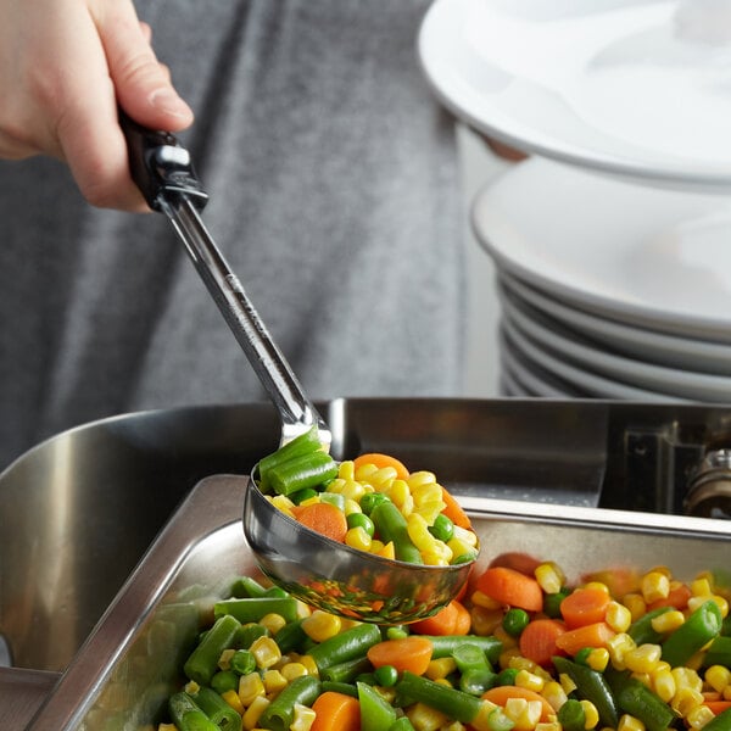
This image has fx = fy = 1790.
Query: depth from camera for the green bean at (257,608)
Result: About 0.730 metres.
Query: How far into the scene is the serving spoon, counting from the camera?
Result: About 0.708 metres.
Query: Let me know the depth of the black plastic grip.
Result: About 0.777 metres.
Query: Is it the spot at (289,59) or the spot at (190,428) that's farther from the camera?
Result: The spot at (289,59).
